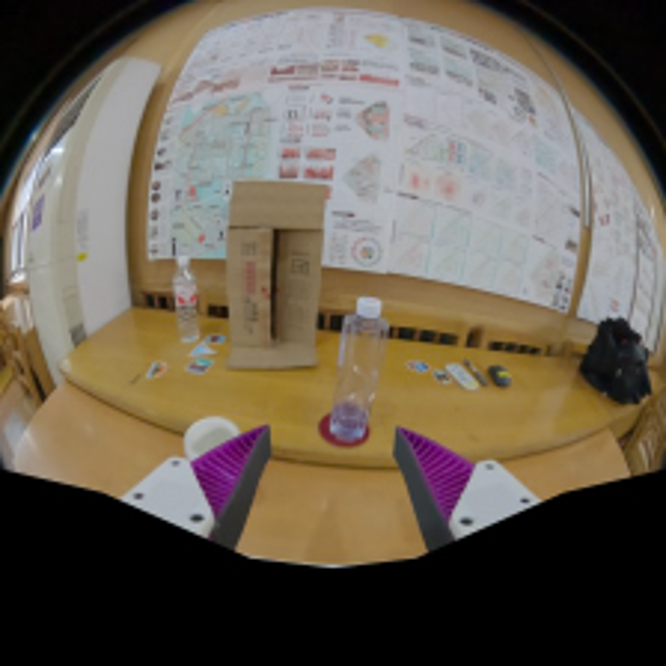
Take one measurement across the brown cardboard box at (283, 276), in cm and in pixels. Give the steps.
Actual size: about 21.8 cm
Opposite edges: (228, 273), (320, 278)
Size in the image = sqrt((320 - 228)^2 + (278 - 273)^2) = 92 px
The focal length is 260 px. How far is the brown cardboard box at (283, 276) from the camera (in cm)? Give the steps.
Distance = focal length * actual size / size in the image = 260 * 21.8 / 92 = 61.6 cm
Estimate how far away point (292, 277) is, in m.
0.616
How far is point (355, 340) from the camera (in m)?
0.334
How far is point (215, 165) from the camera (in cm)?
63.1
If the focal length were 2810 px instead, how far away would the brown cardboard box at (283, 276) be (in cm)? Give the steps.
Distance = focal length * actual size / size in the image = 2810 * 21.8 / 92 = 665.8 cm
